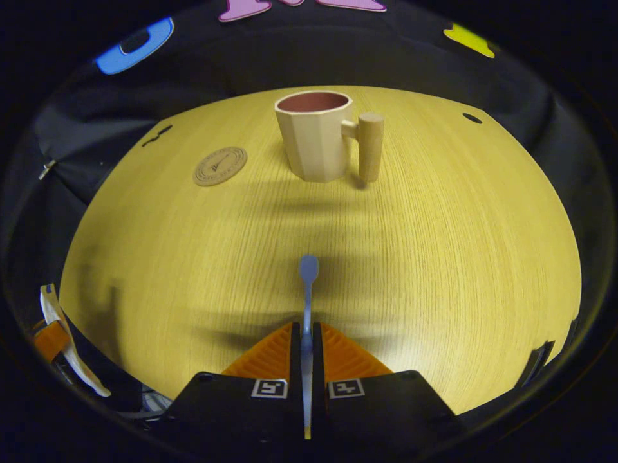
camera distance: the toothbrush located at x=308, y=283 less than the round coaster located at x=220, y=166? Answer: Yes.
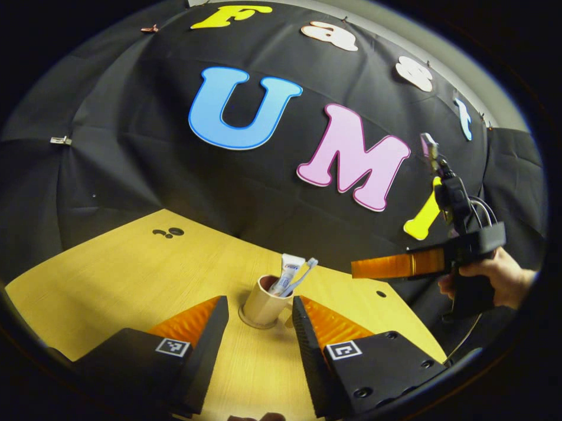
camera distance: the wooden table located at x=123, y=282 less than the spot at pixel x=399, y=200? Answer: Yes.
